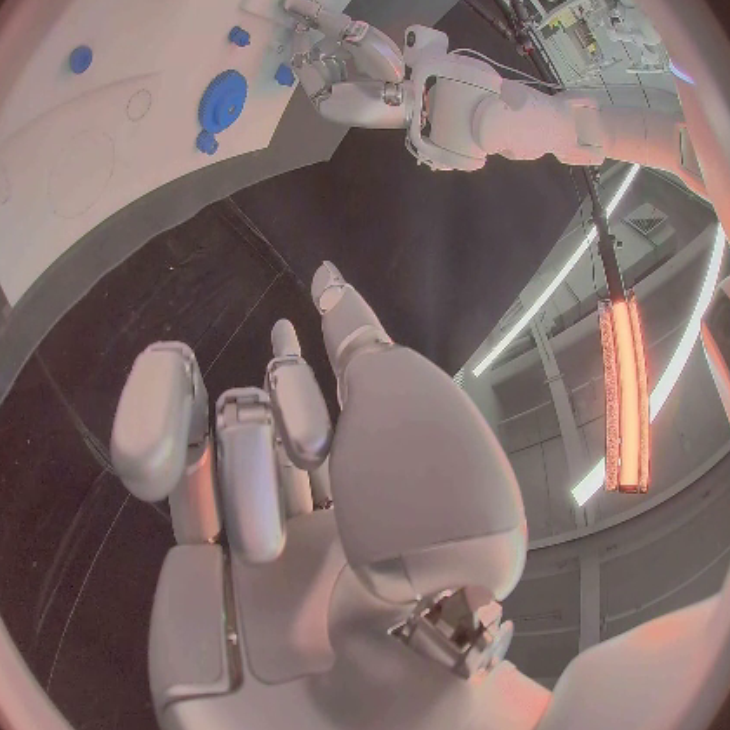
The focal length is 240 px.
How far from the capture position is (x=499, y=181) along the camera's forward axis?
36.69 inches

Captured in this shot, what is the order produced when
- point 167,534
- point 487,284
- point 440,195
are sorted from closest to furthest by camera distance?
1. point 167,534
2. point 440,195
3. point 487,284

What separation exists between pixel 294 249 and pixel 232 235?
29.4cm

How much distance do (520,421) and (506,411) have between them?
0.663 feet

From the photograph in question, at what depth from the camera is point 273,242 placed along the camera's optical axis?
0.995 metres

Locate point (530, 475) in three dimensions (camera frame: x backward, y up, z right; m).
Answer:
(-2.226, -1.005, 1.925)

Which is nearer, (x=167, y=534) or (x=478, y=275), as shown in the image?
(x=167, y=534)

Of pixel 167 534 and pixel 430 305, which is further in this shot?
pixel 430 305

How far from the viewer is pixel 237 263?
2.766ft

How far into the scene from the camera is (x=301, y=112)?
0.334m

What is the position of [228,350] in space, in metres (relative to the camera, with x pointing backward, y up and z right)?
(-0.765, 0.044, -0.493)

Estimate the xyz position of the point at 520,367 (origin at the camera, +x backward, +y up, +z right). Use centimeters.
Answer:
(-253.0, -2.1, 189.9)

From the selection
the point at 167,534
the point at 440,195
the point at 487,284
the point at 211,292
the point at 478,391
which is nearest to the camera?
the point at 167,534

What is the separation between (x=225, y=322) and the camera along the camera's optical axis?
30.45 inches

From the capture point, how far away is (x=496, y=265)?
3.800ft

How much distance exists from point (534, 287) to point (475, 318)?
1.896 metres

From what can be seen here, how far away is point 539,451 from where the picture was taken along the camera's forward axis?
2.232 metres

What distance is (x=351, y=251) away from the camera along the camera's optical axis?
106.5cm

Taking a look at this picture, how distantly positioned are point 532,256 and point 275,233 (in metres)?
1.409

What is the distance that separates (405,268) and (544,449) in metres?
2.432

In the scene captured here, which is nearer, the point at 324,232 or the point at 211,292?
the point at 211,292

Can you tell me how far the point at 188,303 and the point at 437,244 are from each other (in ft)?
3.636

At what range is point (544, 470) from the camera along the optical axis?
214.0 cm
